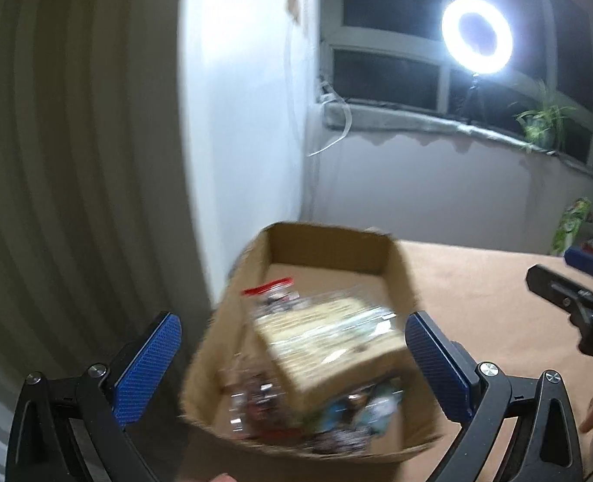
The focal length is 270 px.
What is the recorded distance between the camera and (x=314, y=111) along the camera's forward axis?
0.695m

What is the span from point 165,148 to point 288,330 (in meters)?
0.149

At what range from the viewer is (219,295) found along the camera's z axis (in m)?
0.211

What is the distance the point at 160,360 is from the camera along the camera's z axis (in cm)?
8.5

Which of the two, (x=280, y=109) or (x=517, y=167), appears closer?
(x=280, y=109)

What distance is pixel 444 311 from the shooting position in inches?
11.15

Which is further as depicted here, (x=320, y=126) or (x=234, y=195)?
(x=320, y=126)

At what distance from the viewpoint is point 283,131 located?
0.434 meters

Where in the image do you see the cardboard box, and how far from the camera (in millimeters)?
[329,246], 335 millimeters

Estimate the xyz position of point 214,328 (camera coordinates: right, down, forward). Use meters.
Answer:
(-0.063, 0.067, 0.191)

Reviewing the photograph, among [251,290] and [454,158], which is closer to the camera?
[251,290]

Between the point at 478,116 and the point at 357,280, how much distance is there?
2.565ft

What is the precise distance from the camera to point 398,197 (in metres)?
0.787

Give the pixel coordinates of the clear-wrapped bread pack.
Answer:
[332, 346]

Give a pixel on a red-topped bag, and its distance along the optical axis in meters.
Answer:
[268, 287], 0.267 meters

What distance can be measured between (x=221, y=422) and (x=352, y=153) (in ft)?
2.415

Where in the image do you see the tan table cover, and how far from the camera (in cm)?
[480, 293], 30.5 cm

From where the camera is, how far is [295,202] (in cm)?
69.1

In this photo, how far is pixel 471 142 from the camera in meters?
0.661

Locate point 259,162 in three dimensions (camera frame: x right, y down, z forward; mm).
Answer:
(-46, -98, 321)

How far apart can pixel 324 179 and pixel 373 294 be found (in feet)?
1.815
